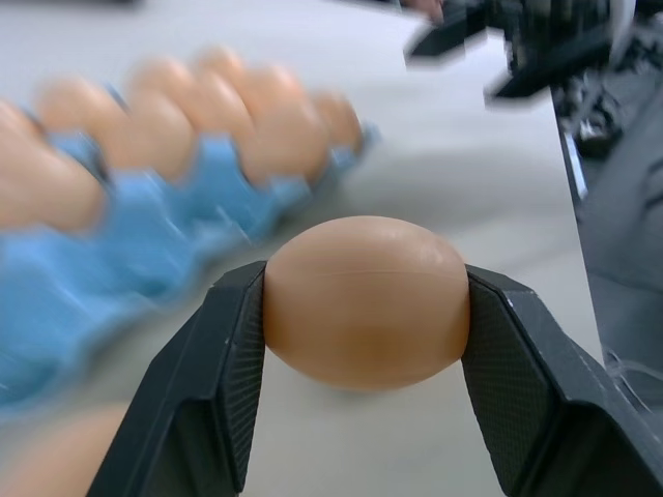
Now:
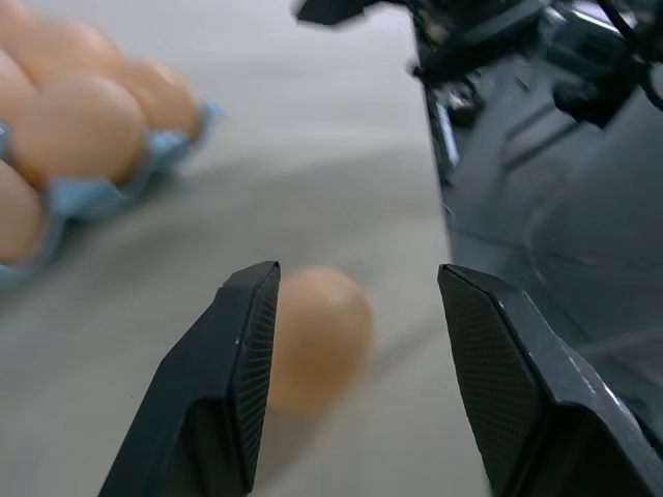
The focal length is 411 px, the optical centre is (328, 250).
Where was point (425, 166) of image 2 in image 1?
[559, 182]
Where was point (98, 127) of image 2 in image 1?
[299, 140]
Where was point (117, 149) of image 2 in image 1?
[311, 155]
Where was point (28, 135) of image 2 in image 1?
[254, 144]
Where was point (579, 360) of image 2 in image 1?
on the gripper
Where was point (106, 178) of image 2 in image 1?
[303, 175]
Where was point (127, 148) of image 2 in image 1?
[318, 155]
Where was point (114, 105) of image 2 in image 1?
[310, 123]
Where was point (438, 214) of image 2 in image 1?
[573, 224]
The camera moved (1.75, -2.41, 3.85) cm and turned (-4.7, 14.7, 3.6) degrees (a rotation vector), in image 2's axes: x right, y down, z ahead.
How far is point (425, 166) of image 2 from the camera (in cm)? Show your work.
Match in image 1: (559, 182)
Lens distortion: small
Without the rotation = (559, 182) rotated by (4.7, -14.7, -3.6) degrees = (433, 145)
Disparity in y = 145 - 166 = -21 px
Pixels from centre = 145 - 250 = -105 px
Depth = (focal length * move down - pixels from centre * move ahead) / disparity = (411 * (-2.41) - (-105) * 3.85) / (-21) = (-990.51 - (-404.25)) / (-21) = -586.26 / (-21) = 27.9 cm
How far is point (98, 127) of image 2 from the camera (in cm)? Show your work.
Match in image 1: (299, 140)
Lens distortion: small
Without the rotation = (299, 140) rotated by (4.7, -14.7, -3.6) degrees = (177, 101)
Disparity in x = 177 - 98 = 79 px
Pixels from centre = 177 - 328 = -151 px
Depth = (focal length * move right - pixels from centre * move ahead) / disparity = (411 * 1.75 - (-151) * 3.85) / 79 = (719.25 - (-581.35)) / 79 = 1300.6 / 79 = 16.5 cm
